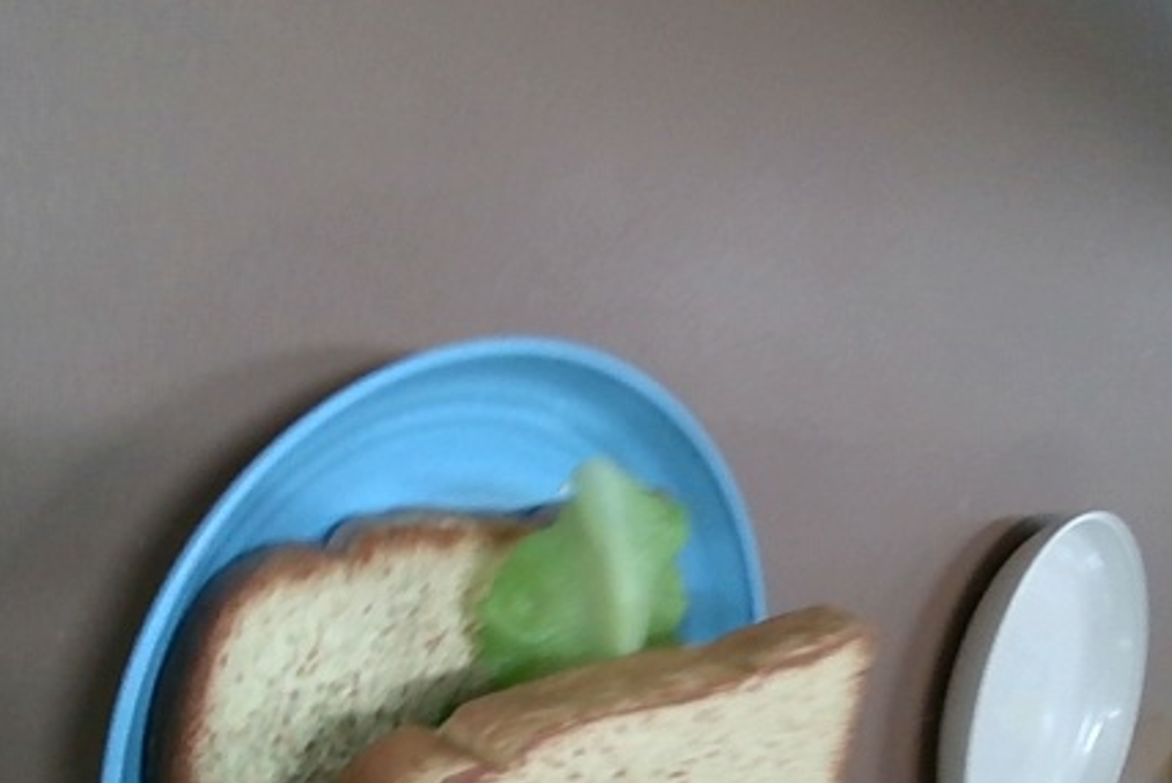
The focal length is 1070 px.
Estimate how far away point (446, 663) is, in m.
0.256
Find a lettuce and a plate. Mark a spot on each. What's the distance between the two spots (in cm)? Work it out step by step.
Lettuce: at (588, 589), depth ≈ 24.2 cm
Plate: at (1052, 657), depth ≈ 55.0 cm
Gap across the image ≈ 23.8 cm
Depth gap = 55.0 - 24.2 = 30.8 cm
Total distance = sqrt(gap across the image^2 + depth gap^2) = sqrt(23.8^2 + 30.8^2) = 38.9 cm
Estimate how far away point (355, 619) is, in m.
0.236
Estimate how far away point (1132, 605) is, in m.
0.571
